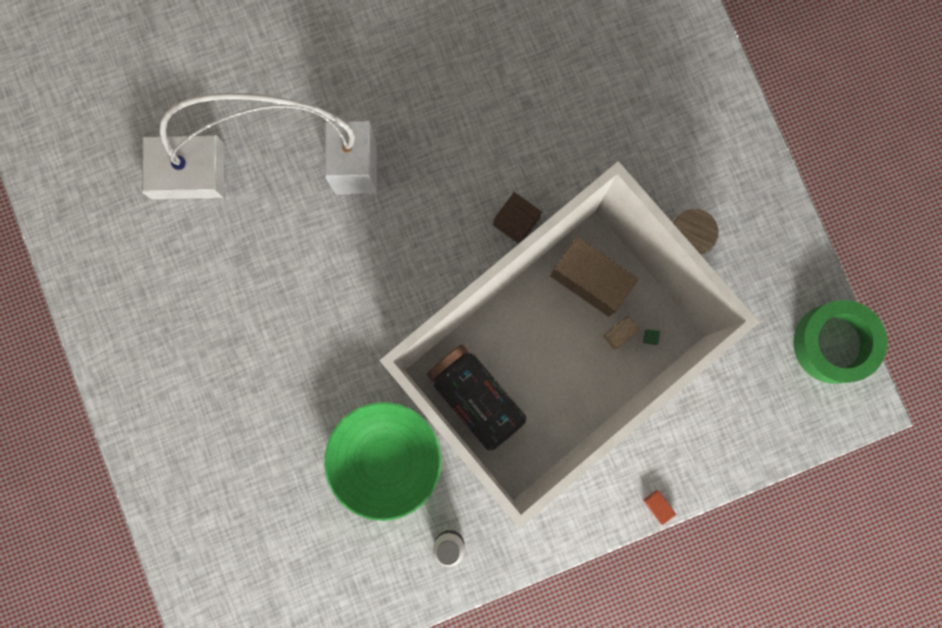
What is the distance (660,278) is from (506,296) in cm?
21.8

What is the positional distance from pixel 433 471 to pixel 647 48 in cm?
68.9

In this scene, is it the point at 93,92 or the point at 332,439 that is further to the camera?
the point at 93,92

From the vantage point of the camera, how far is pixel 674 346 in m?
1.407

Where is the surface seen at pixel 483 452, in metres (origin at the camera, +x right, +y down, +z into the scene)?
(0.017, 0.195, 1.392)

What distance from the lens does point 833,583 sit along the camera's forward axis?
1.997 meters

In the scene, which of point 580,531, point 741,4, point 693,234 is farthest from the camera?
point 741,4

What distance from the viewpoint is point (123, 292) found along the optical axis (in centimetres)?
141.9

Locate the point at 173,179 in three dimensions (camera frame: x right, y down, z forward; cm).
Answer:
(-41.8, -18.9, 138.9)

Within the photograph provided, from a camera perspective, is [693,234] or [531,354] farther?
[531,354]

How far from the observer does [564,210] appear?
1.208 m

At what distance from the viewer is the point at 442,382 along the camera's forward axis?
52.72 inches

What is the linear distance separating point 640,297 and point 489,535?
39.8cm

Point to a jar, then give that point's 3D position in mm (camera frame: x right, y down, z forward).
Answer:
(477,397), at (9, 113, 1328)

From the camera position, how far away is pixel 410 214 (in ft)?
4.695

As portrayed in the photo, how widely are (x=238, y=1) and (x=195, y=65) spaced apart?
115 millimetres

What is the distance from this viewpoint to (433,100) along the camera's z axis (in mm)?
1449

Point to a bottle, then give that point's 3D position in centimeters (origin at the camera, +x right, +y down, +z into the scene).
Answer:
(448, 548), at (-2.9, 30.3, 128.2)

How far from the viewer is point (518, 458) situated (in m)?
1.391
